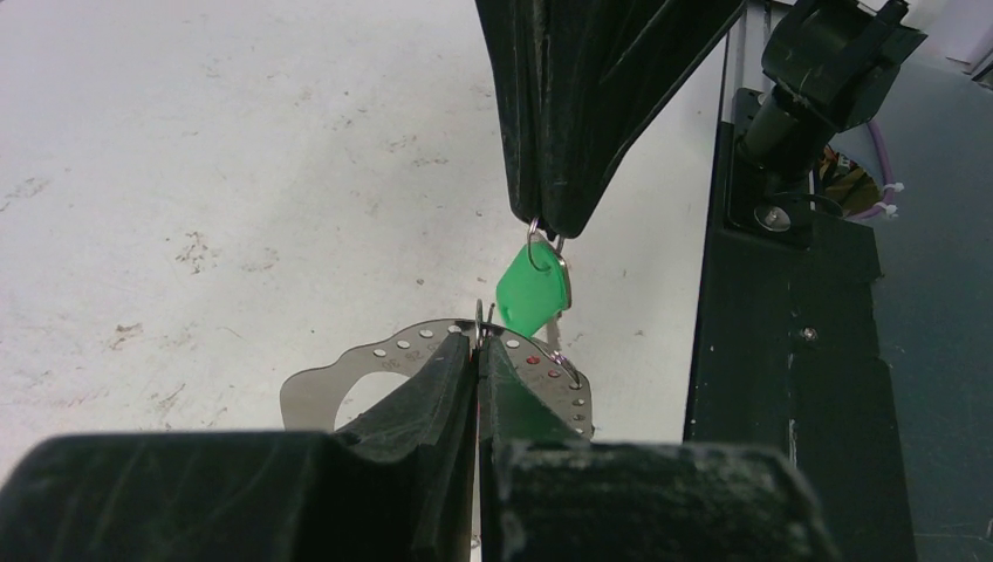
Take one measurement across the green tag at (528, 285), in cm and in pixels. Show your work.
True size ≈ 2.0 cm
Edge pixels: (512, 264), (552, 317)
Apparent size = √((552 - 512)² + (317 - 264)²) = 66 px
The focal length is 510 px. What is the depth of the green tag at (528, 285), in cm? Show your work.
Depth = focal length · true size / apparent size = 510 · 2.0 / 66 = 15.5 cm
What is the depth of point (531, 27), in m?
0.108
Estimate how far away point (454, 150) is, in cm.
43.5
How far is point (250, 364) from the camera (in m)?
0.311
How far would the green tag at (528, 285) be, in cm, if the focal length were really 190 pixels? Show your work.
Depth = focal length · true size / apparent size = 190 · 2.0 / 66 = 5.8 cm
